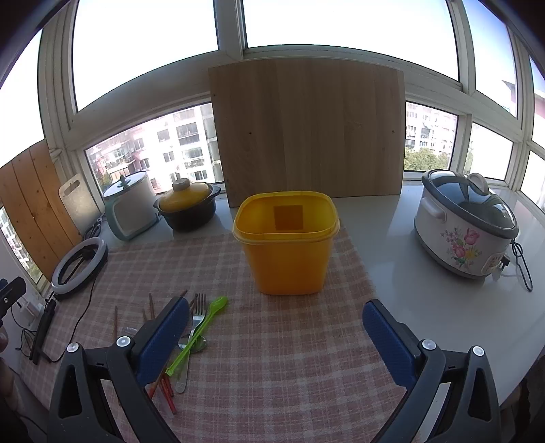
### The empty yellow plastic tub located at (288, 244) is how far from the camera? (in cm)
Looks like 26.0 centimeters.

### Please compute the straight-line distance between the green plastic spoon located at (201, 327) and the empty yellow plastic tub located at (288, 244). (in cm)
My estimate is 19.9 centimeters.

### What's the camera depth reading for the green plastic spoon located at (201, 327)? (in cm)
Maybe 30.4 centimeters.

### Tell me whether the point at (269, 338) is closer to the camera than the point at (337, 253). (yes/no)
yes

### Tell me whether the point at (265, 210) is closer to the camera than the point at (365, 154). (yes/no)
yes

